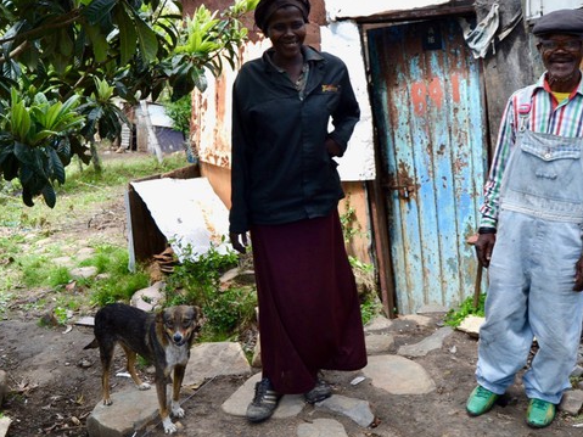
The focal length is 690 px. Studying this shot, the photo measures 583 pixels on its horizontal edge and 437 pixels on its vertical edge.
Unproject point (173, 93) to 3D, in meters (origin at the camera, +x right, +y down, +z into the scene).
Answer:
(-0.71, -0.76, 4.14)

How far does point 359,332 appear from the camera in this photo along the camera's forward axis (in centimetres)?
382

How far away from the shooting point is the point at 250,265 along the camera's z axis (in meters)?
6.59

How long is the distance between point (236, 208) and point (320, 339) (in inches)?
32.8

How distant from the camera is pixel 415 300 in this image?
647 cm

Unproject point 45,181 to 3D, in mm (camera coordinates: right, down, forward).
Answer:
(-1028, -153, 2851)

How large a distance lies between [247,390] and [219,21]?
235 cm

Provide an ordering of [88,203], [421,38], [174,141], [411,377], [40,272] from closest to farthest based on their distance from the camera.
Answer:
[411,377]
[421,38]
[40,272]
[88,203]
[174,141]

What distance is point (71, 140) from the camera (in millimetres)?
3742

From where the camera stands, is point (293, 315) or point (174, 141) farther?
point (174, 141)

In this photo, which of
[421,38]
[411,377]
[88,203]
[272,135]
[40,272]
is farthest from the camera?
[88,203]

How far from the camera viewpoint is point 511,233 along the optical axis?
3426 millimetres

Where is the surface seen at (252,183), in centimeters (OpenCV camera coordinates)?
(-20, -18, 358)

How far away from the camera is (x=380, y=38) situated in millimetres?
6126

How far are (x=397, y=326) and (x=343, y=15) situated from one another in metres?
2.71

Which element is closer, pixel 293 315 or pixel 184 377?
pixel 293 315

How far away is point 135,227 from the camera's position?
297 inches

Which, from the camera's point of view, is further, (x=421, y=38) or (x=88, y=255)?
(x=88, y=255)

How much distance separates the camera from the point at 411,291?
6.48 m

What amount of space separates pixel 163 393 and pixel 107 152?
18.5 m

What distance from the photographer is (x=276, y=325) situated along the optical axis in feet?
12.0

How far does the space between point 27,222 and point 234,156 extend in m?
8.50

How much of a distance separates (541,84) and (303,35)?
46.5 inches
